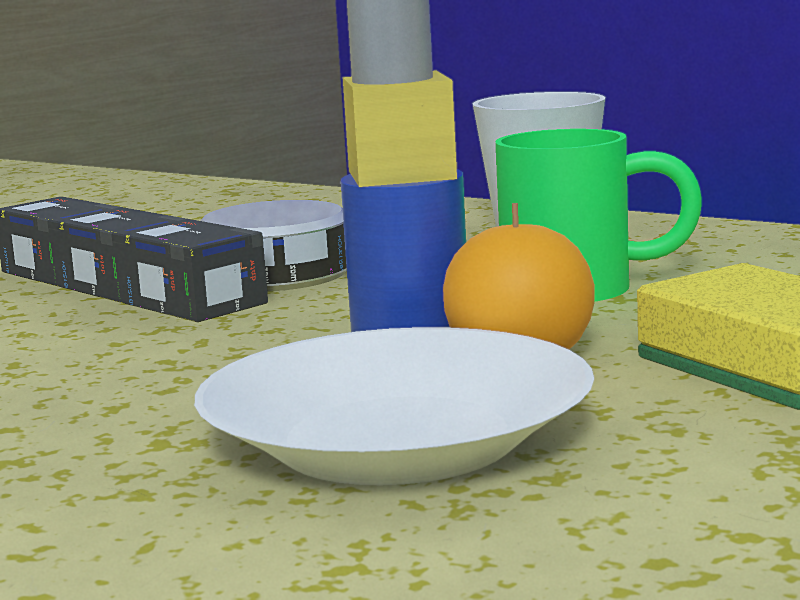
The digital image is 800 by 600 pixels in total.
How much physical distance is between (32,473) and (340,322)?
21.7 centimetres

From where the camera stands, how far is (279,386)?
1.981ft

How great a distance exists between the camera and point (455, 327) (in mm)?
646

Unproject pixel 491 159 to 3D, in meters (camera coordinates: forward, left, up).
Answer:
(0.878, -0.053, 0.081)

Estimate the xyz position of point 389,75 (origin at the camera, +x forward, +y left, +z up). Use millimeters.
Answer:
(657, 5, 97)

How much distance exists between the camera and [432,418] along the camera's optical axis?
585 mm

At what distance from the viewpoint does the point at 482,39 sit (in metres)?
4.34

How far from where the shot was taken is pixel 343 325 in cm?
73.9

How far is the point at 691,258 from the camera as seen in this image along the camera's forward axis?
2.727ft

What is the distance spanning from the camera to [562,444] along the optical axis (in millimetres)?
560

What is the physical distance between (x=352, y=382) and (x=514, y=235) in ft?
0.30

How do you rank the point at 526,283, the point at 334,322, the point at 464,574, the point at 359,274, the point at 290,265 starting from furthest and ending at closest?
the point at 290,265, the point at 334,322, the point at 359,274, the point at 526,283, the point at 464,574

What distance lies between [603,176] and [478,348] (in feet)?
0.52

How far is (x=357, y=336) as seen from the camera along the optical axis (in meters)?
0.63

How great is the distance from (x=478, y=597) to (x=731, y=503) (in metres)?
0.10

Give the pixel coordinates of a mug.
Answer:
[589,196]

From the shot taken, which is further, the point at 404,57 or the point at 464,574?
the point at 404,57

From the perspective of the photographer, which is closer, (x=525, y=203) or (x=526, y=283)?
(x=526, y=283)

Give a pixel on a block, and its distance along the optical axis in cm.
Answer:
(400, 131), 66.2 cm
